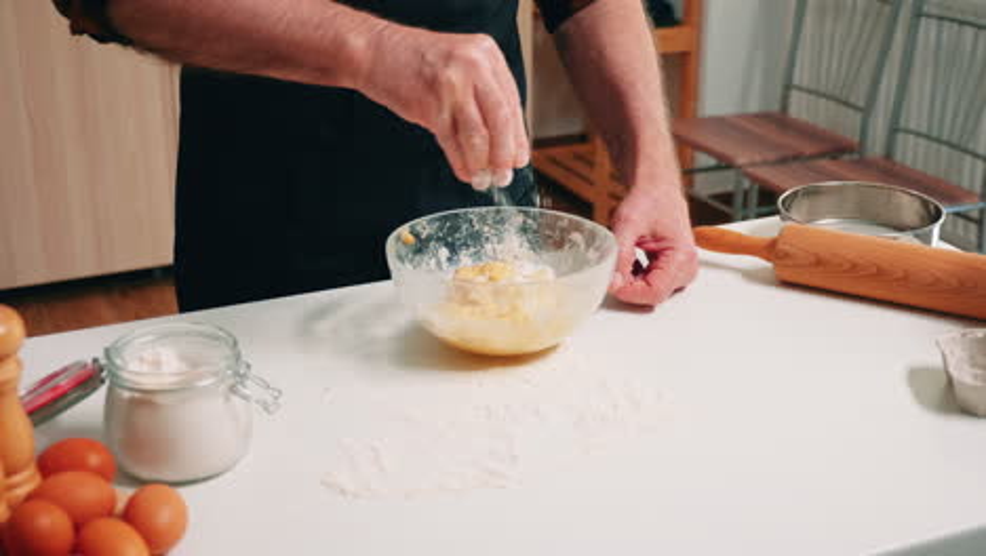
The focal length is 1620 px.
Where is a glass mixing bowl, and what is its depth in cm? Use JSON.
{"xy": [487, 300], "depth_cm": 142.0}
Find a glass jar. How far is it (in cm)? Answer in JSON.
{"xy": [180, 401], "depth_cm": 121.8}
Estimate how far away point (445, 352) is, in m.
1.47
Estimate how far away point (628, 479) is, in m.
1.27
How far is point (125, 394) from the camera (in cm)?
122.9
